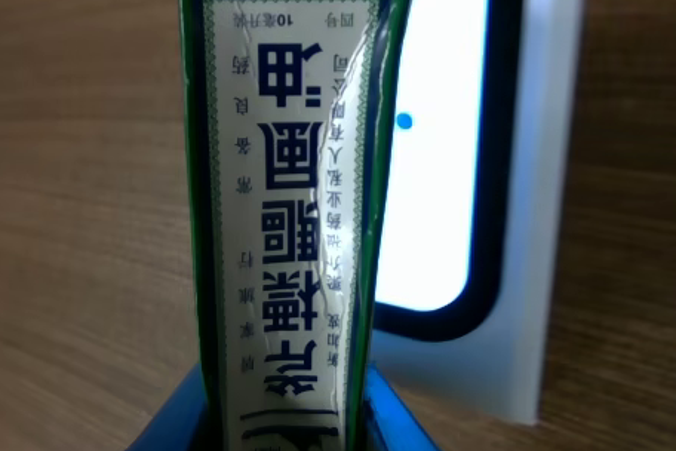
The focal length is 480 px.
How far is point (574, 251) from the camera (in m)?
0.145
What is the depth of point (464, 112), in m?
0.151
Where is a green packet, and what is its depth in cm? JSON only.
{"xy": [291, 20], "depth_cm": 5.9}
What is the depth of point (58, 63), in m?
0.307
